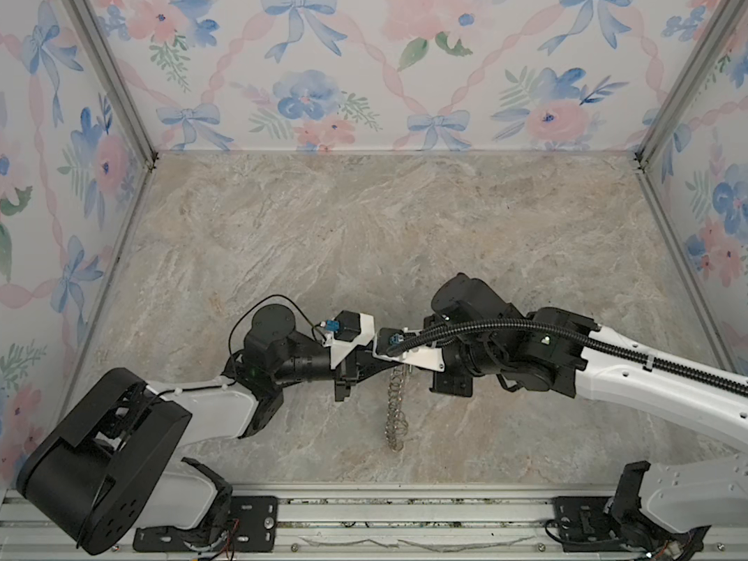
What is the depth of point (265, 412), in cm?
67.4
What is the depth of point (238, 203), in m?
1.139
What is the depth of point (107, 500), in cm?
42.4
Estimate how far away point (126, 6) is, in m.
0.982
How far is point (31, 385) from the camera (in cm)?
84.2
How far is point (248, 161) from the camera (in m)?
1.222
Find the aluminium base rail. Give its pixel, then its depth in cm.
(326, 543), 74.4 cm
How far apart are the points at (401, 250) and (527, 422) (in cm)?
39.0
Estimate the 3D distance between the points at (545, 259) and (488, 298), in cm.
52.5
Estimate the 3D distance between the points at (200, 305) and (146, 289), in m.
0.114
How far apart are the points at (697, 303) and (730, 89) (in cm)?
41.4
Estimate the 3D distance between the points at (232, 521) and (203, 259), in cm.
48.4
